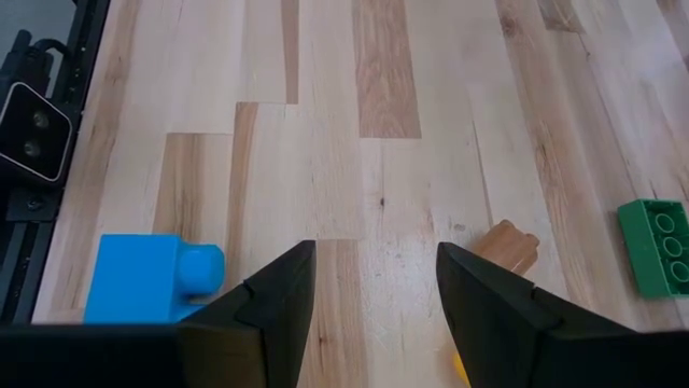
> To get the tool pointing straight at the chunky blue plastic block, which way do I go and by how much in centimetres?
11 left; 4 down
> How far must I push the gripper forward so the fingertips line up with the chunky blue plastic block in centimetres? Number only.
5
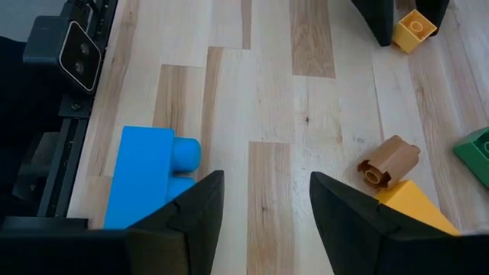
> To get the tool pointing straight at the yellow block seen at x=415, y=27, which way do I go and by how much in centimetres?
18 right; 7 up
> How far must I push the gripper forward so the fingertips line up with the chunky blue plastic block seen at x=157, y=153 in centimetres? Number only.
7
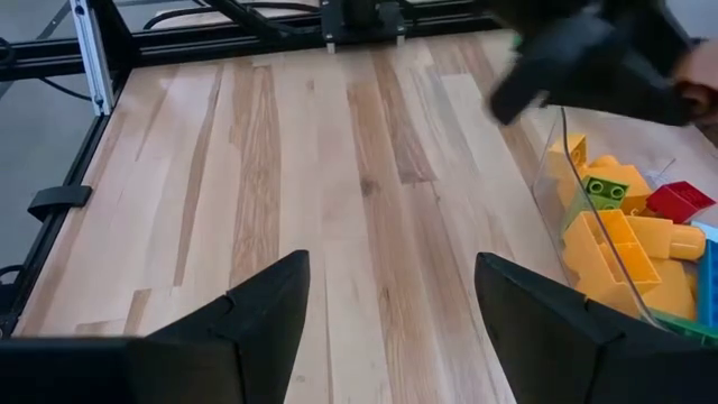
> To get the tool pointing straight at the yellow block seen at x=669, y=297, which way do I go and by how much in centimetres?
22 right; 11 down
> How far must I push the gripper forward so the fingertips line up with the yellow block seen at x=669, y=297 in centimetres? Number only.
13
